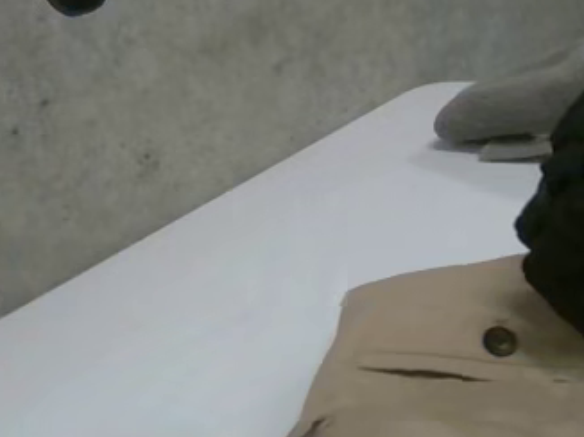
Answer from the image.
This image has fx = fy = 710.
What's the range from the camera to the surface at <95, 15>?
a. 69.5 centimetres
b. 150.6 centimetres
a.
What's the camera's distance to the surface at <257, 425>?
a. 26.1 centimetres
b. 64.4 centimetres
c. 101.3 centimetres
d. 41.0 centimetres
d.
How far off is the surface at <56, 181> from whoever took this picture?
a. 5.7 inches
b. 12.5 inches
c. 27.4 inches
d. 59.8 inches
c.
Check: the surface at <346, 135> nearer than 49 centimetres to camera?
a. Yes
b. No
b.
